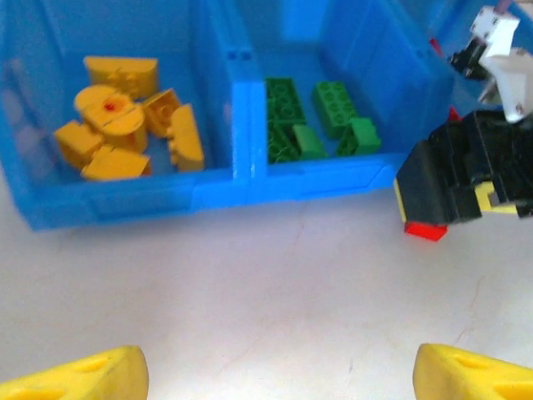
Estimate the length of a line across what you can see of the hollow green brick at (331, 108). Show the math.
True size ≈ 3.7 cm
Opposite edges: (319, 114), (351, 100)
Size in the image = sqrt((351 - 319)^2 + (114 - 100)^2) = 35 px
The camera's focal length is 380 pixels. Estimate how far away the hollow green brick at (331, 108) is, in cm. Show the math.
Depth = focal length * true size / size in the image = 380 * 3.7 / 35 = 40.2 cm
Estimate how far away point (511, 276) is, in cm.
33.9
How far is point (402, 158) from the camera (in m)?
0.311
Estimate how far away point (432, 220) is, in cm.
24.8
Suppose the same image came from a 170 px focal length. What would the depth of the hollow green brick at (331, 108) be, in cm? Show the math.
Depth = focal length * true size / size in the image = 170 * 3.7 / 35 = 18.0 cm
